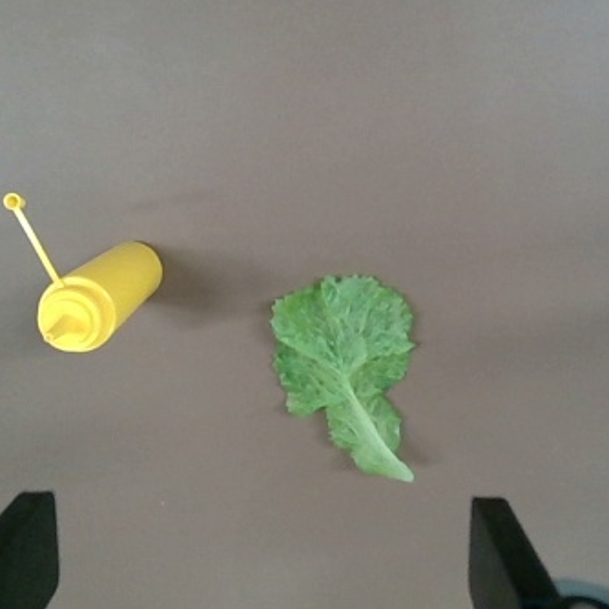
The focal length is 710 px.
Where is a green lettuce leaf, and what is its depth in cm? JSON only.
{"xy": [347, 356], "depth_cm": 55.0}
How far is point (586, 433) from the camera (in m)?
0.584
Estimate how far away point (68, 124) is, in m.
0.543
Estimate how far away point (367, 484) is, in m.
0.594
